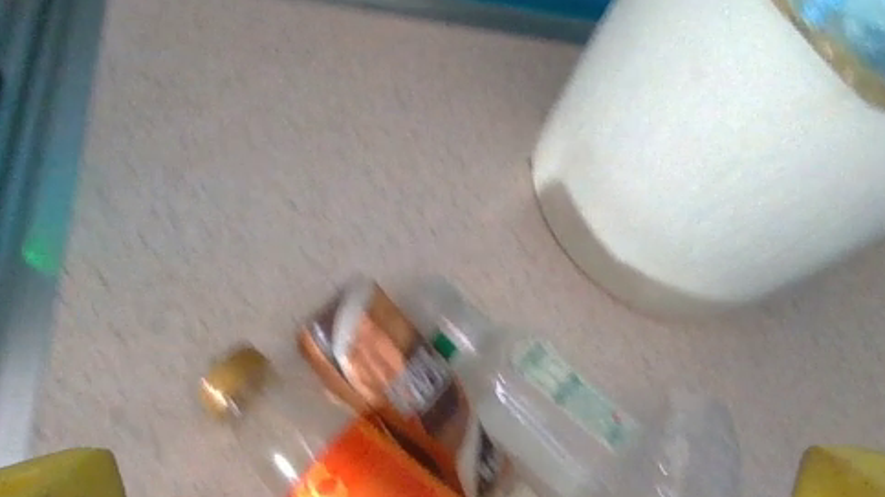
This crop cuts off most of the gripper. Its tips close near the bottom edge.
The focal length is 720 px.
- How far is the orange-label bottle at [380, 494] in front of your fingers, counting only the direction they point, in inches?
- 7.1 inches
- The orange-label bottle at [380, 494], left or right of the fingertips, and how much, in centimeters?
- 3.4 centimeters left
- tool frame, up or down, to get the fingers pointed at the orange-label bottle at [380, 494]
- down
